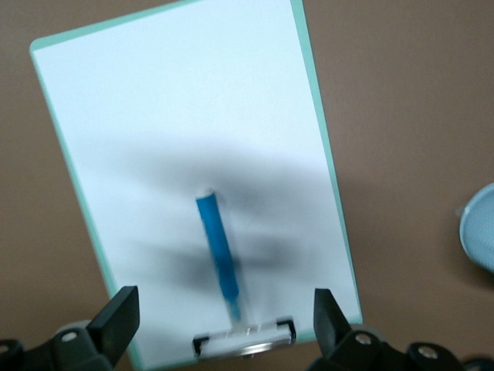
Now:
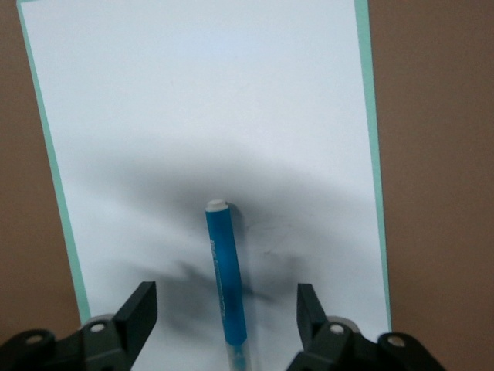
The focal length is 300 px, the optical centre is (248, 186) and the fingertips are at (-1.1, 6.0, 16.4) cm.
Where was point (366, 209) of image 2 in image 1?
[323, 183]
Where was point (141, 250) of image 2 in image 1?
[150, 230]
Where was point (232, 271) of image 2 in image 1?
[221, 244]
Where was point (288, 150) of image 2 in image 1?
[255, 142]
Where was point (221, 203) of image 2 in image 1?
[207, 190]
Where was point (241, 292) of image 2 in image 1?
[231, 260]
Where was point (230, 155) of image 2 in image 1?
[211, 151]
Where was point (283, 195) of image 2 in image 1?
[258, 179]
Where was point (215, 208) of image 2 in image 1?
[203, 195]
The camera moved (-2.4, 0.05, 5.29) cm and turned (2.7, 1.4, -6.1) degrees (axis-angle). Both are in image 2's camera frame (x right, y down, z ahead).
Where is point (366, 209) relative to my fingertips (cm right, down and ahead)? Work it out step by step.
In image 1: (323, 183)
Lens distortion: small
With the camera's turn undone = (323, 183) rotated by (-2.7, -1.4, 6.1) degrees = (315, 205)
Parallax in x = 315 − 366 = -51 px
Pixels from centre = 315 − 248 = 67 px
Depth = (focal length × move right − pixels from centre × move ahead) ÷ parallax = (300 × (-2.4) − 67 × 5.29) ÷ (-51) = (-720 − 354.43) ÷ (-51) = -1074.43 ÷ (-51) = 21.1 cm
Right of the camera = (x − centre x) × depth ÷ focal length = (366 − 248) × 21.1 ÷ 300 = 8.3 cm
Down from the camera = (y − centre y) × depth ÷ focal length = (209 − 186) × 21.1 ÷ 300 = 1.6 cm
From the fingertips = (right, down, depth) − fingertips = (8.3, 1.6, 21.1) − (-1.1, 6.0, 16.4) = (9.4, -4.4, 4.7) cm
Is that point where the fingertips would close? no
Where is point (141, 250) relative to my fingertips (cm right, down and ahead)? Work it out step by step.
In image 1: (150, 230)
Lens distortion: small, but the shift is too small to rely on once the turn is undone
Depth by eye ≈ 20.8 cm
Right of the camera = (x − centre x) × depth ÷ focal length = (141 − 248) × 20.8 ÷ 300 = -7.4 cm
Down from the camera = (y − centre y) × depth ÷ focal length = (250 − 186) × 20.8 ÷ 300 = 4.4 cm
From the fingertips = (right, down, depth) − fingertips = (-7.4, 4.4, 20.8) − (-1.1, 6.0, 16.4) = (-6.3, -1.6, 4.4) cm
Is that point where the fingertips would close? no
